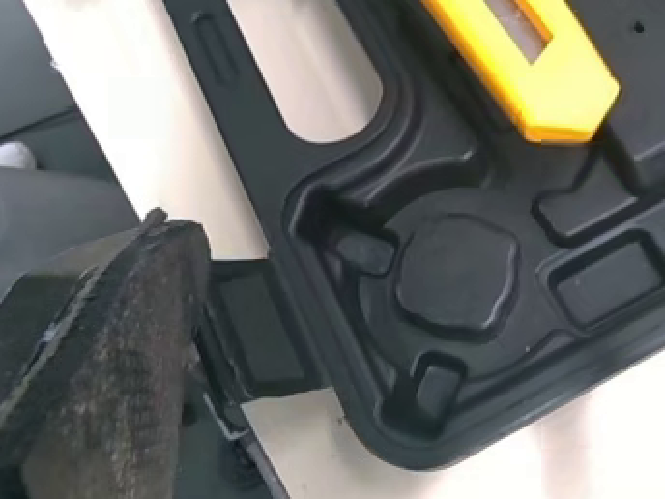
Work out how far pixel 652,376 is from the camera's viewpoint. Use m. 0.175
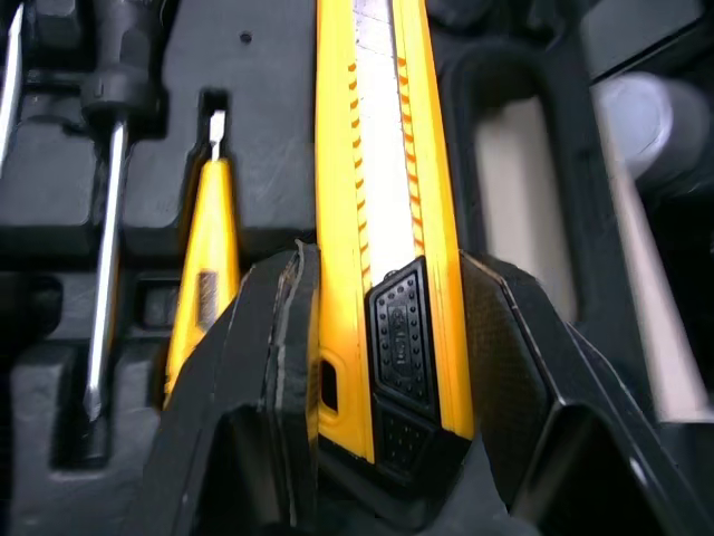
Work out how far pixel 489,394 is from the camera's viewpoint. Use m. 0.076
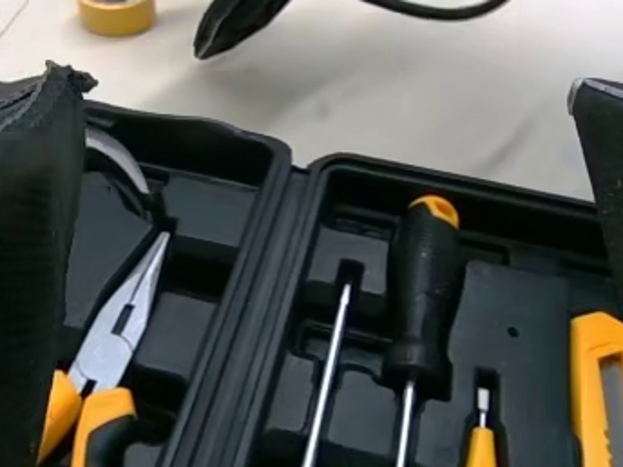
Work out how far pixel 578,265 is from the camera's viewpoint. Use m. 0.295
